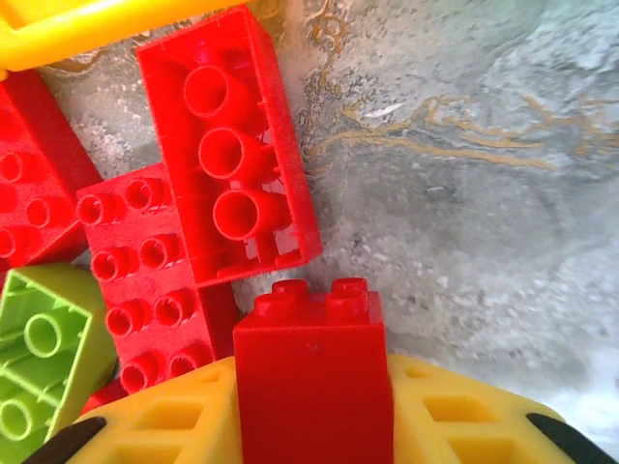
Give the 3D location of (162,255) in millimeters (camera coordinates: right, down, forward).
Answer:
(-42, 7, 107)

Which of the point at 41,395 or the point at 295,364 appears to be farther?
the point at 41,395

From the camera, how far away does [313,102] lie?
111 mm

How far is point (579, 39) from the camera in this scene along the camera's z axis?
94 mm

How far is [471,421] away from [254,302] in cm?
5.0

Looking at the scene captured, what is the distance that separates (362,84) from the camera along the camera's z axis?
0.107 m

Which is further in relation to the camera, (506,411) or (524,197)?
(524,197)

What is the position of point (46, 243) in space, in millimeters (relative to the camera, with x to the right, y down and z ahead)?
(-80, 3, 113)

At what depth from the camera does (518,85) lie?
9.8 cm

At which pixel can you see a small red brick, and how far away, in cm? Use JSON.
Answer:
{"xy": [311, 377], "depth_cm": 7.4}

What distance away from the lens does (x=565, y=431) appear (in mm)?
58

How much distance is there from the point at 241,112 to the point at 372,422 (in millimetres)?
79

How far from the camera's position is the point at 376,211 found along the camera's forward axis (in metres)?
0.109

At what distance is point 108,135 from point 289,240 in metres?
0.076

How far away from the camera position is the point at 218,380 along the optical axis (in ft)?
0.261

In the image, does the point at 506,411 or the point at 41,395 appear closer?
the point at 506,411

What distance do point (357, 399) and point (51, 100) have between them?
0.450 feet

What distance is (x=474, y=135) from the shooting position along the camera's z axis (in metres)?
0.101
